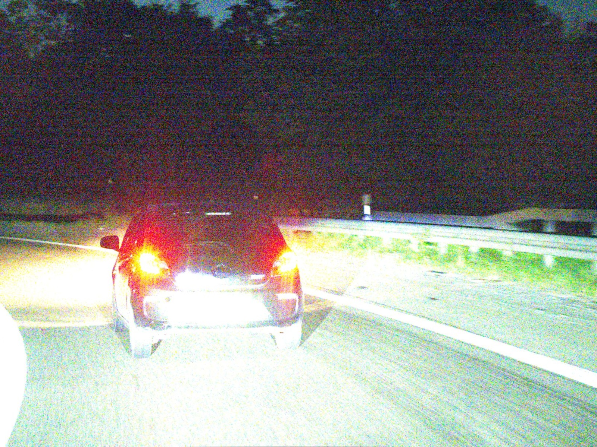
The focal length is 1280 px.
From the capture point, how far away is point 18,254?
30807mm

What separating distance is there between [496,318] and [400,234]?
9615mm

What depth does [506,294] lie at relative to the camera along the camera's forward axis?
62.1 feet

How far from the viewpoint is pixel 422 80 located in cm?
3122

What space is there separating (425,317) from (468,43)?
18.6 meters

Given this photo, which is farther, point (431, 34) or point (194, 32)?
point (194, 32)

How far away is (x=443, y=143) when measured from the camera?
3281 cm

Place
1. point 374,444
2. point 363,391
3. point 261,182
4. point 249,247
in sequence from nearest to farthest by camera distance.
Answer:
point 374,444 < point 363,391 < point 249,247 < point 261,182

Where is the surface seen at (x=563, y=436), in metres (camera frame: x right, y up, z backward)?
(1.80, -1.43, -8.70)

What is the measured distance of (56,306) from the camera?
19.0 meters

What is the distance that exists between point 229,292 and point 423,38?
21.2 metres

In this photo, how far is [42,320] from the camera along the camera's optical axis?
1724 cm

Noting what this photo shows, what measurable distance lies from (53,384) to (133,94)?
36.6m

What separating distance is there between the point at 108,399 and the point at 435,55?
22410mm

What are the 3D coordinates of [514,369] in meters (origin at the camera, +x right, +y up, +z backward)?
(1.98, -1.33, -11.72)

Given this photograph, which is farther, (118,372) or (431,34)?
(431,34)

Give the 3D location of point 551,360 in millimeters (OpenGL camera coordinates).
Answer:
(2445, -1312, -12375)

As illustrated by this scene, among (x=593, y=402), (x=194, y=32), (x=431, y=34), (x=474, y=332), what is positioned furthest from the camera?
(x=194, y=32)

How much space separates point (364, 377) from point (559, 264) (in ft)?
30.1

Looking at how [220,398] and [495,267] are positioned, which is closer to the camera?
[220,398]

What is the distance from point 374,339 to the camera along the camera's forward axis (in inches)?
557

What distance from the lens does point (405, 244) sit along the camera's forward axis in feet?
86.4

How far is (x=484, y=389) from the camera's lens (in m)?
10.7
